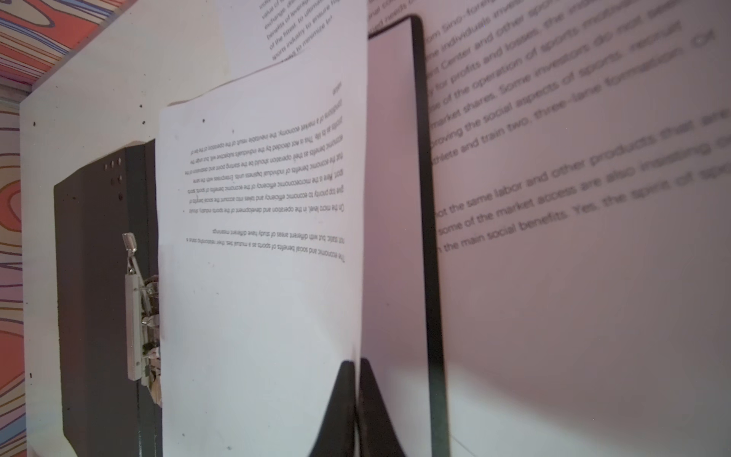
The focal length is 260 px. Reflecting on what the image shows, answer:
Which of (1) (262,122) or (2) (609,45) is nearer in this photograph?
(2) (609,45)

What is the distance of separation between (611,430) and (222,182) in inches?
8.05

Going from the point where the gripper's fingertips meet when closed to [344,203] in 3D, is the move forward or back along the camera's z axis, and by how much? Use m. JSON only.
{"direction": "forward", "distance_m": 0.027}

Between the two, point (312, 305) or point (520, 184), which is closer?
point (520, 184)

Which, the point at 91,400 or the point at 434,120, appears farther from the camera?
the point at 91,400

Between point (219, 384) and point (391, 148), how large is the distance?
0.580ft

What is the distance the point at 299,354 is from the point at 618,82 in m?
0.16

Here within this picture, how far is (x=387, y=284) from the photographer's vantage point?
0.11 m

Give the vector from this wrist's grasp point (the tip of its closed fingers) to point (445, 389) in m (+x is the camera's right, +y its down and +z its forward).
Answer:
(0.038, 0.009, 0.007)

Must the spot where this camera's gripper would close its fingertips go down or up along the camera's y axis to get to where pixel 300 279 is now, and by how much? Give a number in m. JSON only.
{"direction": "up", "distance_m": 0.025}

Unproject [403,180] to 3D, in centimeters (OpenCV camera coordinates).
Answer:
(2.1, -1.9, 10.8)

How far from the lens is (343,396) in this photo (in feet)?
0.24

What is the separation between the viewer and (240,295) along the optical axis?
0.520ft

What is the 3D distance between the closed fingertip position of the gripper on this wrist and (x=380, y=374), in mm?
27

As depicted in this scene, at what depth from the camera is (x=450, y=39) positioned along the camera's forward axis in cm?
9.9

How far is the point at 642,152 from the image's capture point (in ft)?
0.24

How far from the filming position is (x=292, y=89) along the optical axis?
13.7 centimetres

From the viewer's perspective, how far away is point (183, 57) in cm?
19.0

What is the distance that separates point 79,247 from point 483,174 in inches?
16.06

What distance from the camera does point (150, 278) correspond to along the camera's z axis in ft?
0.68

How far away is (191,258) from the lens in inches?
7.21

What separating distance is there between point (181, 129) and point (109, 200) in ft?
0.41

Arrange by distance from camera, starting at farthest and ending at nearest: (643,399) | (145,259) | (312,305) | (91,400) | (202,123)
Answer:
(91,400) → (145,259) → (202,123) → (312,305) → (643,399)

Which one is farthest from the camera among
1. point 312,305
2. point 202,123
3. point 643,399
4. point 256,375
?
point 202,123

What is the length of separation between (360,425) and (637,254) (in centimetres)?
9.2

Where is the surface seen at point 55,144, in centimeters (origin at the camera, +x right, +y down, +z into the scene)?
(-39.8, -10.6, 34.2)

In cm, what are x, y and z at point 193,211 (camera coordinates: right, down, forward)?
(-11.3, -1.1, 18.2)
